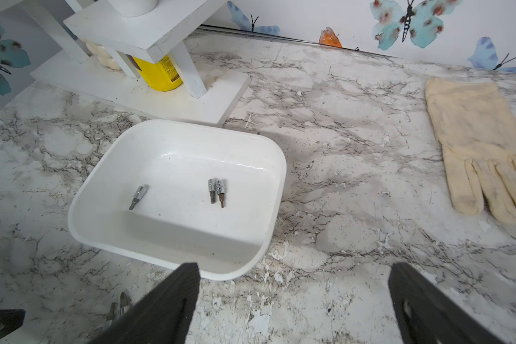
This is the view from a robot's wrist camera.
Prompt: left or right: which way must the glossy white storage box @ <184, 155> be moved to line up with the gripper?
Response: Right

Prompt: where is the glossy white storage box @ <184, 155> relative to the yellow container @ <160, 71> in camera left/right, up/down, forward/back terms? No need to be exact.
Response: Right 5 cm, down 13 cm and back 2 cm

